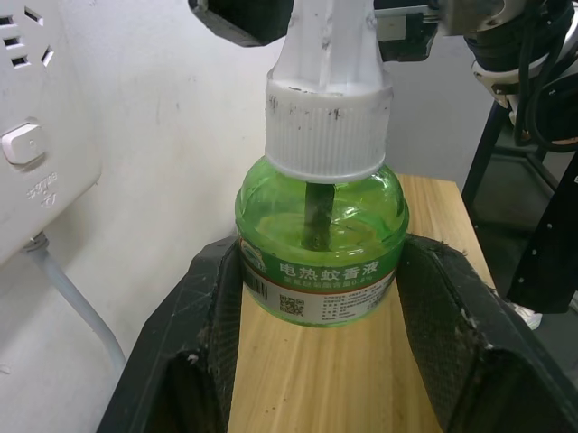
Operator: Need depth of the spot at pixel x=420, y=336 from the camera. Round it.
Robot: approximately 0.08 meters
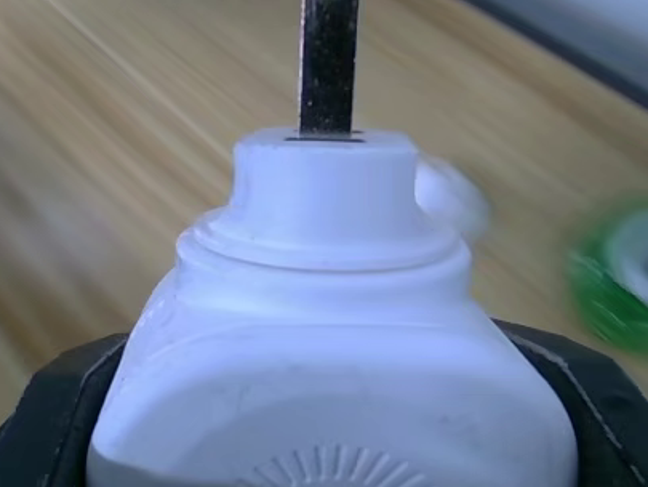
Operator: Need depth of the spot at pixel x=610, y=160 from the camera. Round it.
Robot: approximately 0.27 meters
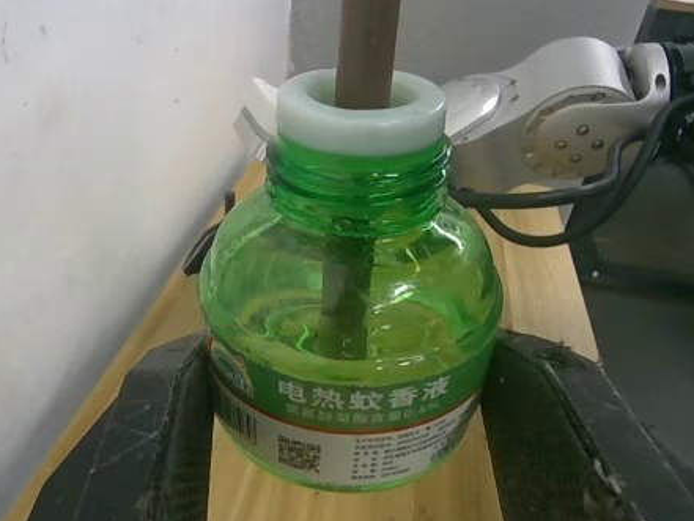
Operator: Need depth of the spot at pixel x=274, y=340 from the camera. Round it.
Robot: approximately 0.08 meters
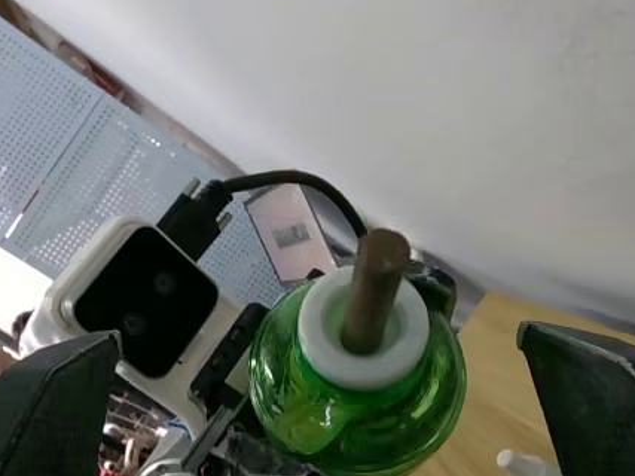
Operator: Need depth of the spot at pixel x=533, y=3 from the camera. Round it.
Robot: approximately 0.24 meters
